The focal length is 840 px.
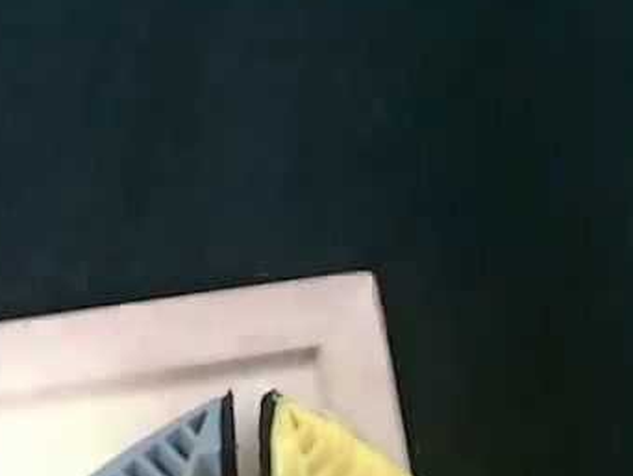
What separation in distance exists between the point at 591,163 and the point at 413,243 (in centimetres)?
3.4

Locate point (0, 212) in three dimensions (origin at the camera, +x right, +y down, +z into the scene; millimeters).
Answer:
(-45, -4, 120)

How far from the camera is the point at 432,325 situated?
0.132 meters

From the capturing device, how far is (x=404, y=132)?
0.444ft

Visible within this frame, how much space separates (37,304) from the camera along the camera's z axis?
11.9cm

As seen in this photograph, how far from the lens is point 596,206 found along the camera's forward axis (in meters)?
0.141

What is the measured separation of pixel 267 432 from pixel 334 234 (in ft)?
0.105

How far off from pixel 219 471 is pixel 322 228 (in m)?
0.040

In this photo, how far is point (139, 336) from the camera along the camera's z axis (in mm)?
121

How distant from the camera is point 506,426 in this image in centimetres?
13.3

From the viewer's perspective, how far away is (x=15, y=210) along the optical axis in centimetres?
12.0

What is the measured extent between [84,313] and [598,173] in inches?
3.37

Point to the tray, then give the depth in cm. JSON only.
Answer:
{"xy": [76, 334], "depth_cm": 11.9}

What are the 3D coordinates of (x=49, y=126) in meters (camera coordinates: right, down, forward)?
(-0.039, -0.016, 0.123)

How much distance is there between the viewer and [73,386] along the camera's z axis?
0.390 ft
